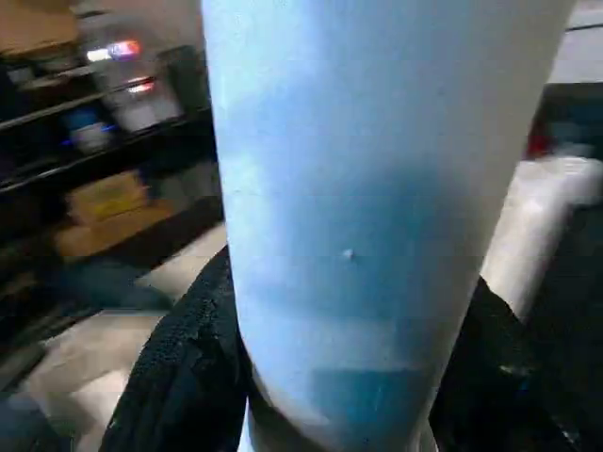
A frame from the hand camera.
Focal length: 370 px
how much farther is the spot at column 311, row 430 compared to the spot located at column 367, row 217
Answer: around 2.1 centimeters
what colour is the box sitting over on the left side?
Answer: it's a brownish tan colour.
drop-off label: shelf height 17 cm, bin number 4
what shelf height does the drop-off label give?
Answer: 17 cm
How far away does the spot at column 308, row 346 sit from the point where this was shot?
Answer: around 6.1 centimeters
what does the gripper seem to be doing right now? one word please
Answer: holding
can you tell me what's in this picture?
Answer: a close-up of a pale blue and white rounded object between dark gripper fingers, with a blurry background of dark shelves, a tan box and some whitish shapes.
